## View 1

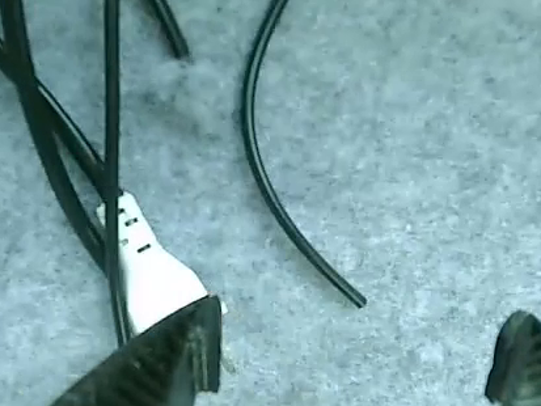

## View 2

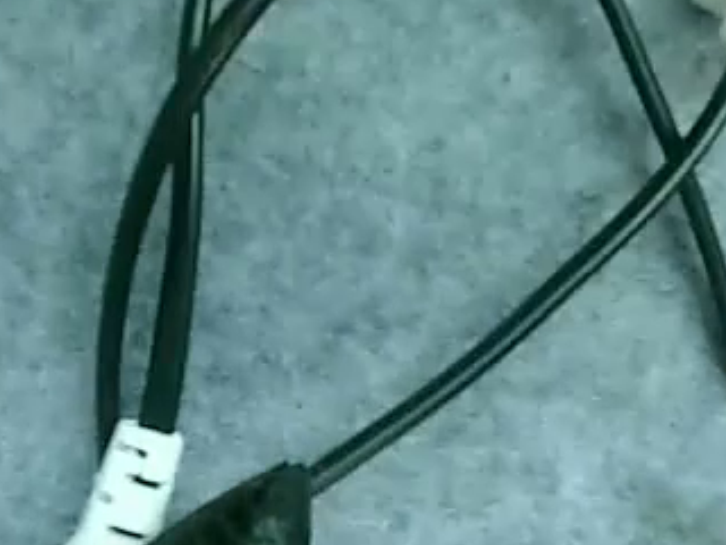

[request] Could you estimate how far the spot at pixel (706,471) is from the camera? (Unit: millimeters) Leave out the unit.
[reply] 159
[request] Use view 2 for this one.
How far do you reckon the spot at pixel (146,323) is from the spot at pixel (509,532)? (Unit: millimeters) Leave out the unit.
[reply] 64
